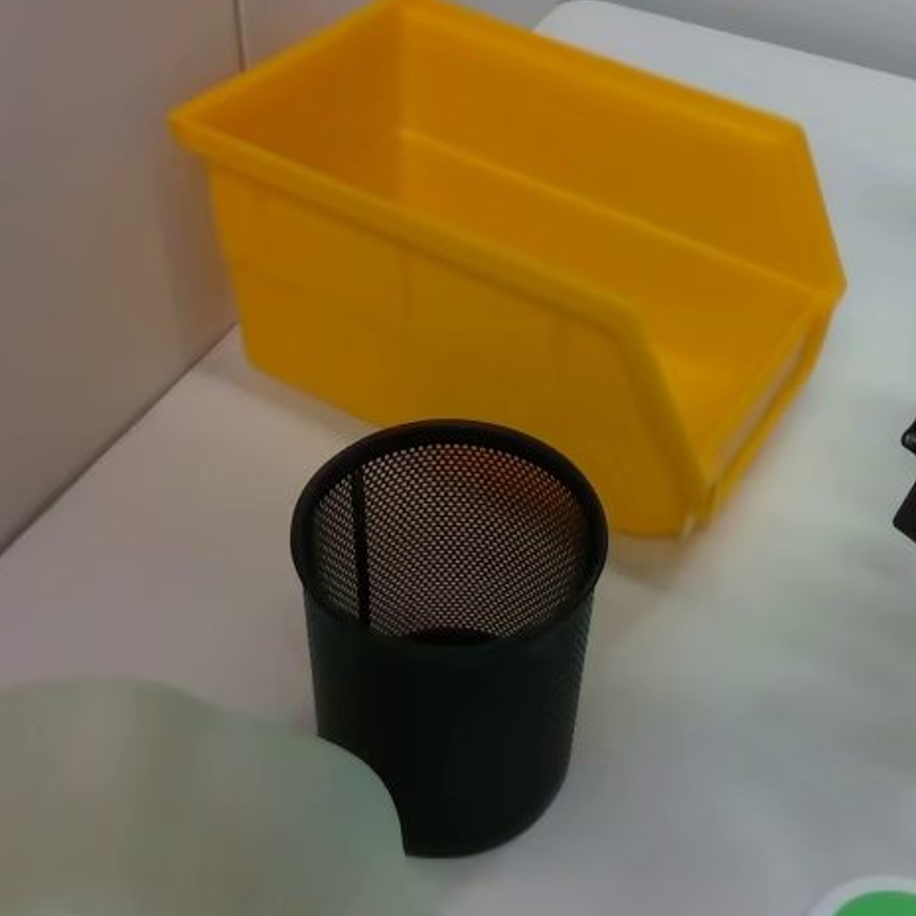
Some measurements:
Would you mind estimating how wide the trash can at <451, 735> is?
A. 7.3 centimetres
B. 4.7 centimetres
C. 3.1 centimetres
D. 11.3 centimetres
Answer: A
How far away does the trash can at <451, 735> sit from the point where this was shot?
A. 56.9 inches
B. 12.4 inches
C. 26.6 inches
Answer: B
